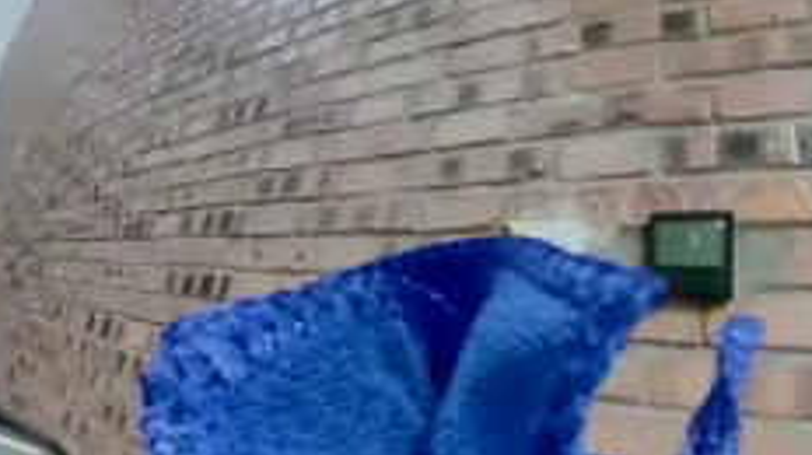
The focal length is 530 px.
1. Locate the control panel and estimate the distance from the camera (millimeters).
(691, 250), 532 millimetres
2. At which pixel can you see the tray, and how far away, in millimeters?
Not in view.
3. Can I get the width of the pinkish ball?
Not in this picture.
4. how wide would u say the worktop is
Worktop not visible.
